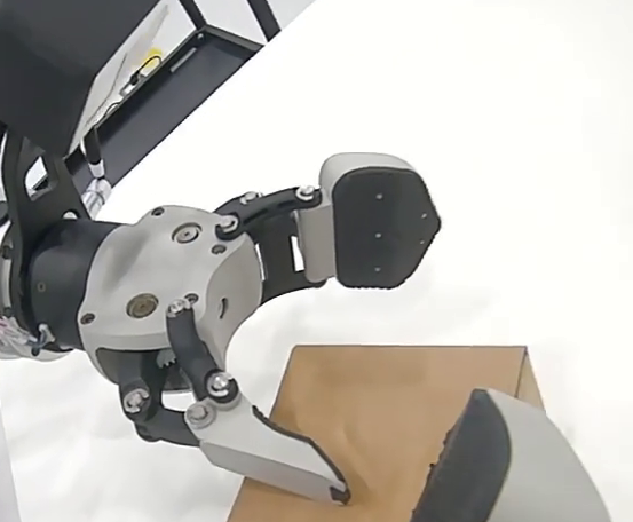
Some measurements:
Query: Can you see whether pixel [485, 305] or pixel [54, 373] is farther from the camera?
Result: pixel [54, 373]
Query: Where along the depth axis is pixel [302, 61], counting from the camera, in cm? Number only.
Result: 51.3
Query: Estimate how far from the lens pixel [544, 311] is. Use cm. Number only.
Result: 28.2
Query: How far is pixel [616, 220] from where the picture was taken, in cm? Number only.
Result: 30.0
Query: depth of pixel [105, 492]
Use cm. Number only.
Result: 30.8
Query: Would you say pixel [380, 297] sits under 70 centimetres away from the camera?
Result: yes
